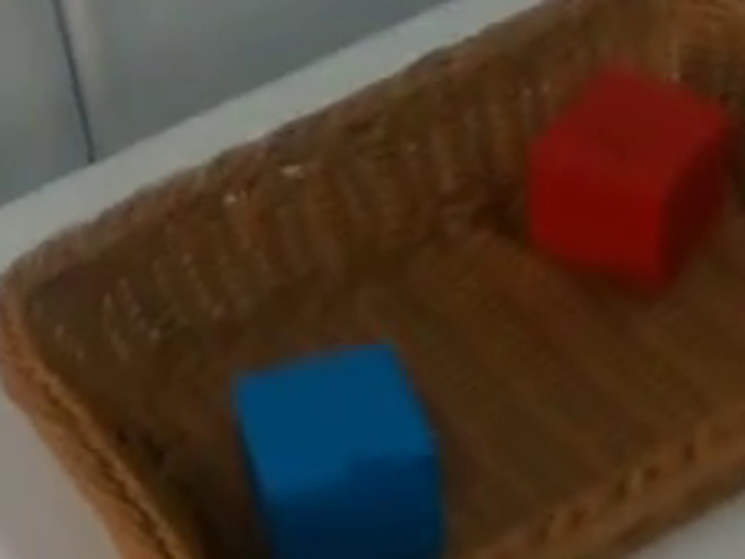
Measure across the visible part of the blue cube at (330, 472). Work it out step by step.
Real span ≈ 5.2 cm
Edge pixels: (254, 493), (433, 446)
Apparent span = √((433 - 254)² + (493 - 446)²) = 185 px
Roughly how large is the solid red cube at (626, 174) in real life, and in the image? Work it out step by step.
Real span ≈ 6.5 cm
Edge pixels: (598, 269), (656, 80)
Apparent span = √((656 - 598)² + (269 - 80)²) = 198 px
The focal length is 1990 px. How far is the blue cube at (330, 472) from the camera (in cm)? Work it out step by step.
Distance = focal length × real span / apparent span = 1990 × 5.2 / 185 = 55.9 cm
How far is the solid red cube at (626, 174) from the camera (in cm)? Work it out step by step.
Distance = focal length × real span / apparent span = 1990 × 6.5 / 198 = 65.3 cm
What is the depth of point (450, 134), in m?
0.680
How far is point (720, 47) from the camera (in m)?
0.691
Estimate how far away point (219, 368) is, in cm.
65.7
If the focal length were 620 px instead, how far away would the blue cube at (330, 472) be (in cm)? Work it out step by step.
Distance = focal length × real span / apparent span = 620 × 5.2 / 185 = 17.4 cm
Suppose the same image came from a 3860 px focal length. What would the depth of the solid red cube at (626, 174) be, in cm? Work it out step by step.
Distance = focal length × real span / apparent span = 3860 × 6.5 / 198 = 126.7 cm
